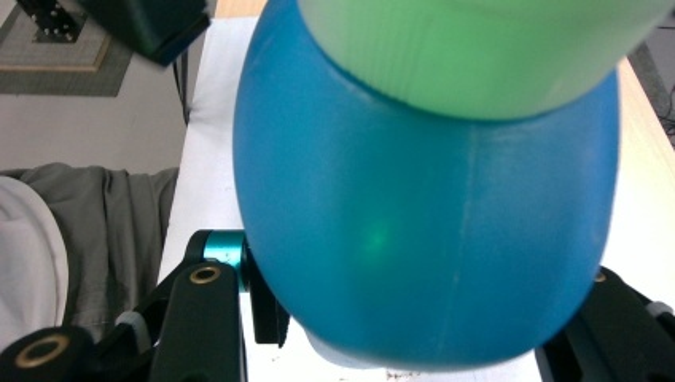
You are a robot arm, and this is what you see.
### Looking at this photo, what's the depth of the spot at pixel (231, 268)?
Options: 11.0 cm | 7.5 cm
7.5 cm

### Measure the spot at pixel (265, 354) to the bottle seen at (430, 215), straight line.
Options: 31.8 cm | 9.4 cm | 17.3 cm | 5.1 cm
31.8 cm

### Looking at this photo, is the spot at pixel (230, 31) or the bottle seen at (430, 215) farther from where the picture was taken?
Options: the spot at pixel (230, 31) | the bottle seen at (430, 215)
the spot at pixel (230, 31)

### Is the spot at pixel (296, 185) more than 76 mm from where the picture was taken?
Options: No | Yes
No

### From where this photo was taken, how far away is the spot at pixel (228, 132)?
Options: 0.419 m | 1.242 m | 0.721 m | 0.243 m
0.419 m

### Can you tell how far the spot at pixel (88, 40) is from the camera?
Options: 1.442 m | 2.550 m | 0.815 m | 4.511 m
1.442 m

